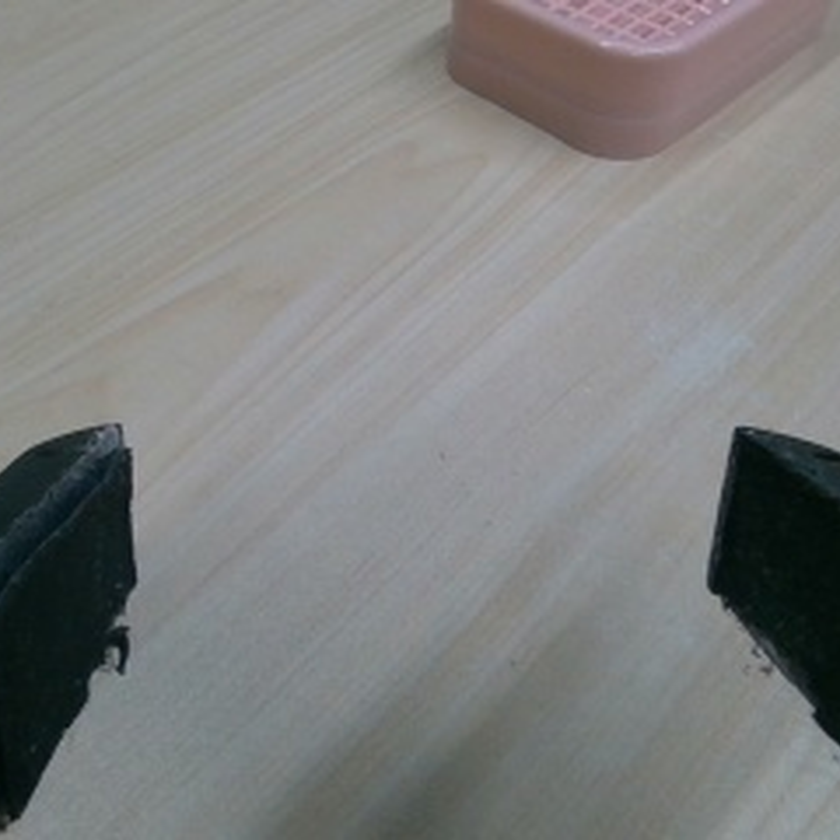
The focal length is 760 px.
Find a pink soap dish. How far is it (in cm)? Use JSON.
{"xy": [610, 71], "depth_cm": 21.6}
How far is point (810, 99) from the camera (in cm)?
24.7
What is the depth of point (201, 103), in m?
0.26
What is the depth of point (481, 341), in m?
0.20
